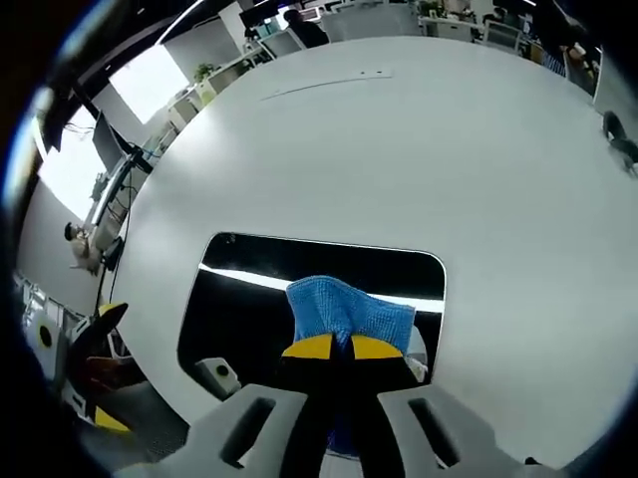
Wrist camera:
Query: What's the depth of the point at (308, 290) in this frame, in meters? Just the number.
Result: 0.122
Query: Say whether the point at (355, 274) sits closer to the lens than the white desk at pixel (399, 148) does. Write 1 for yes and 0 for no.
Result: 1
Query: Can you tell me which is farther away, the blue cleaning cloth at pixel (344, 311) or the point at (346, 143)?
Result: point at (346, 143)
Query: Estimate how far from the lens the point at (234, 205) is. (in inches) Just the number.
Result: 9.0
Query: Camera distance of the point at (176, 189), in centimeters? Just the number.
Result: 31.6
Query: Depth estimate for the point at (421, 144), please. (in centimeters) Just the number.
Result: 19.4
